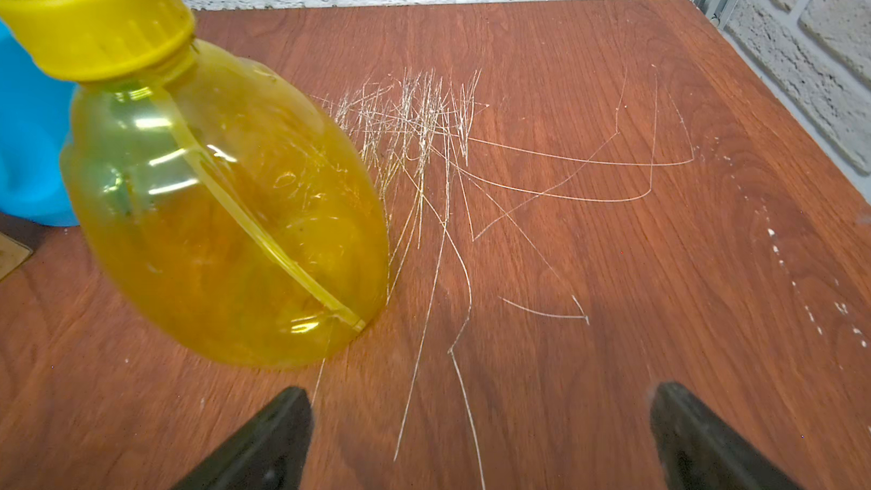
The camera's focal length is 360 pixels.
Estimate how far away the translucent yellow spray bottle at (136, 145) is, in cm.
10.1
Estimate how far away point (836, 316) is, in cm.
18.3
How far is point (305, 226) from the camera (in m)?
0.125
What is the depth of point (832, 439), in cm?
15.1
